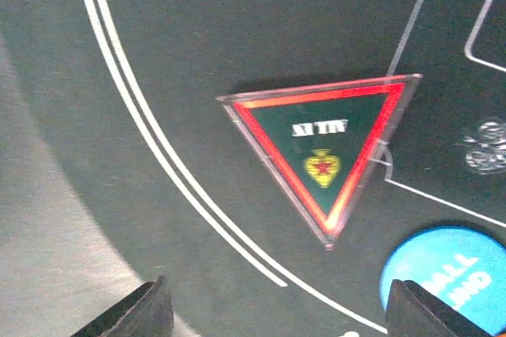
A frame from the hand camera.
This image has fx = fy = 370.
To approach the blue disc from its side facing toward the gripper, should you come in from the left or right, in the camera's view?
Left

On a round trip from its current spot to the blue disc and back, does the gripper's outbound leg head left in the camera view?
No

